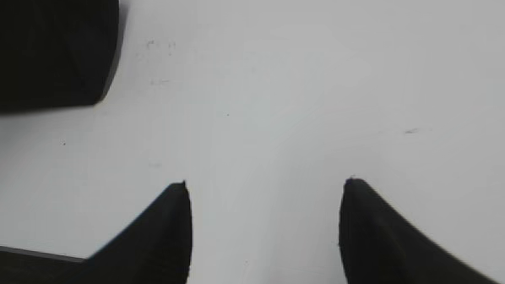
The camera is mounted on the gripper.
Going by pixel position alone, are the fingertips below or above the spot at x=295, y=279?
Above

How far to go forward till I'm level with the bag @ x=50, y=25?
25.7 centimeters

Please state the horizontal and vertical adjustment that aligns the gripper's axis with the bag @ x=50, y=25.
Left 17.6 centimeters, up 0.8 centimeters

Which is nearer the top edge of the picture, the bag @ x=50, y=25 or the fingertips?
The bag @ x=50, y=25

